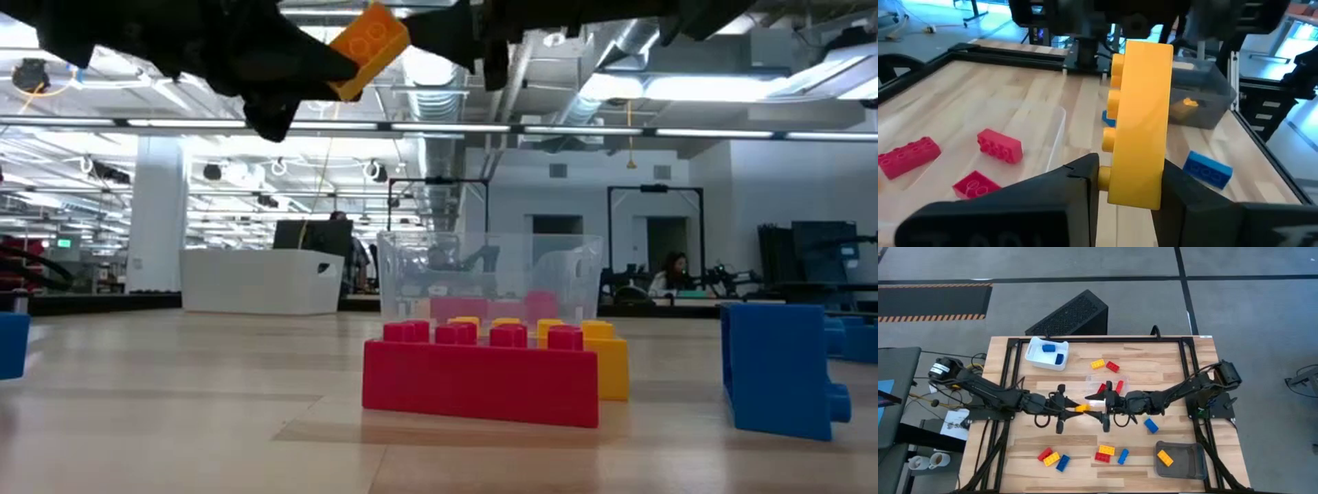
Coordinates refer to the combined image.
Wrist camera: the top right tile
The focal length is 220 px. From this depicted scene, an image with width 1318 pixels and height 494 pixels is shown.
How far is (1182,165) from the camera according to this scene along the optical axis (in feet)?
1.21

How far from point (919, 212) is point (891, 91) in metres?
0.56

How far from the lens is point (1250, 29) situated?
15.0cm

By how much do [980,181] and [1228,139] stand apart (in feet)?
1.43

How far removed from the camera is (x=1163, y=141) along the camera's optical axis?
85 mm

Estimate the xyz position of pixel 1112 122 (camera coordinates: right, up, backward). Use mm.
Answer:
(24, 5, -433)

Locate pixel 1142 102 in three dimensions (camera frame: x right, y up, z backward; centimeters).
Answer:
(1.7, 0.9, -8.7)

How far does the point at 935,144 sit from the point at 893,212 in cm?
9.9

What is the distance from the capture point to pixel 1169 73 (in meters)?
0.09

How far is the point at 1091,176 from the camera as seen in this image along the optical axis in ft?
0.26

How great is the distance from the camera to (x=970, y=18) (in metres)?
3.64

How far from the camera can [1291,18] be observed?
2962mm

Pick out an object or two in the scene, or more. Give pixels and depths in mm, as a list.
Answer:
- yellow-orange block (1139,124): 86 mm

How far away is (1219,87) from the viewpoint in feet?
1.62

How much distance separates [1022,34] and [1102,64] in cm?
314.8

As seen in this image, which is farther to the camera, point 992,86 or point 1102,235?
point 992,86

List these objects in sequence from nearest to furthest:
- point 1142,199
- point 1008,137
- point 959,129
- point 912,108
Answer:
point 1142,199 < point 1008,137 < point 959,129 < point 912,108

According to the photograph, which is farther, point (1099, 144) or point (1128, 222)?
point (1099, 144)
